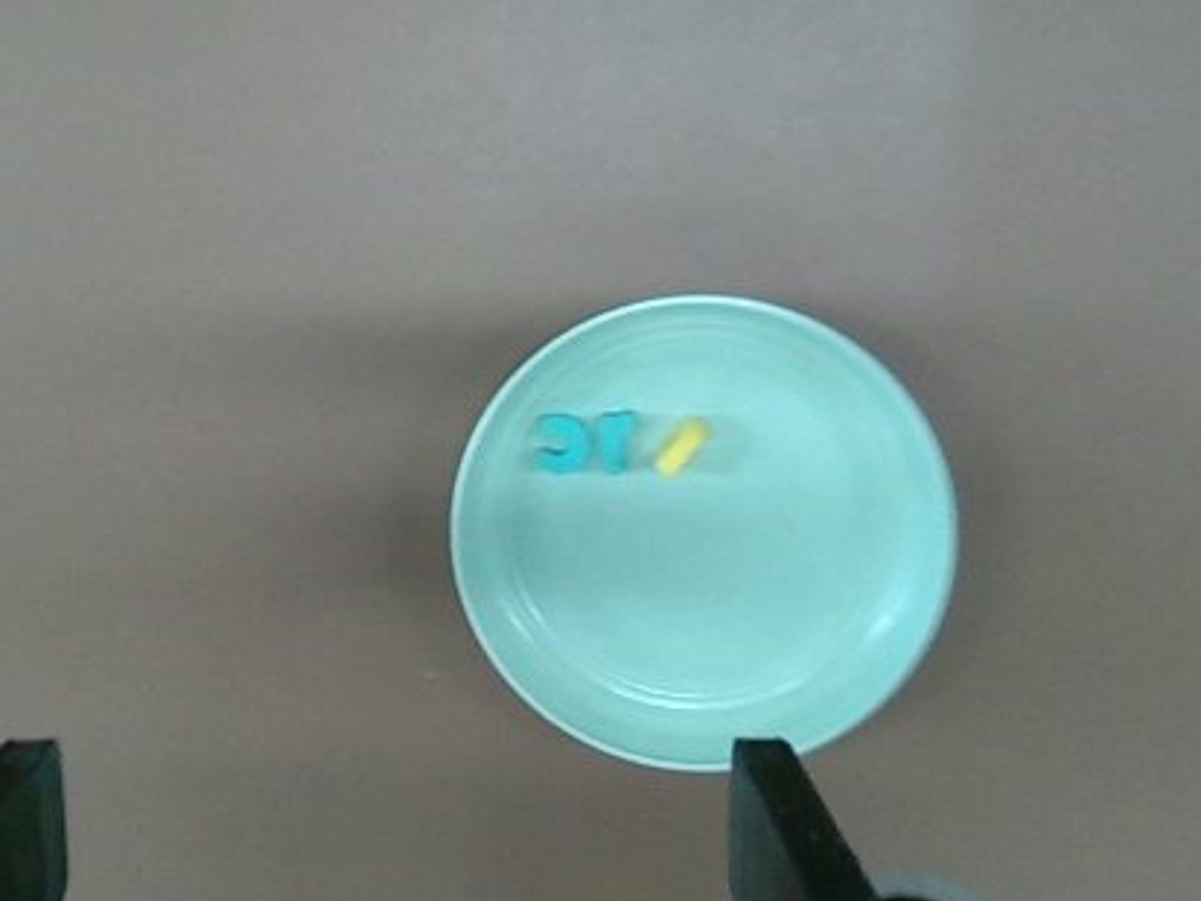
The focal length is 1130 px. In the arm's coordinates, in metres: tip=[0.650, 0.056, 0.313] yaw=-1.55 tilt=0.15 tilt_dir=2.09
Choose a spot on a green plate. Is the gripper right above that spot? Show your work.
Green plate: pixel (814, 645)
Spot straight below the gripper: (546, 372)
Gap right in the picture ≈ 0.111 m
Gap up in the picture ≈ -0.116 m
Picture right, in the arm's axes = (cos(yaw), sin(yaw)) = (cos(-1.55), sin(-1.55)) = (0.021, -1.000)
Picture up, in the arm's axes = (-sin(yaw), cos(yaw)) = (1.000, 0.021)
Move = gap right × picture right + gap up × picture up = 0.111 × (0.021, -1.000) + (-0.116) × (1.000, 0.021) = (-0.114, -0.113) m
Goal = tip + move = (0.650, 0.056) + (-0.114, -0.113) = (0.536, -0.057) m
Distance to move = √((-0.114)² + (-0.113)²) = 0.161 m
Lined up (within 0.02 m)? 0.161 ≥ 0.02, so no
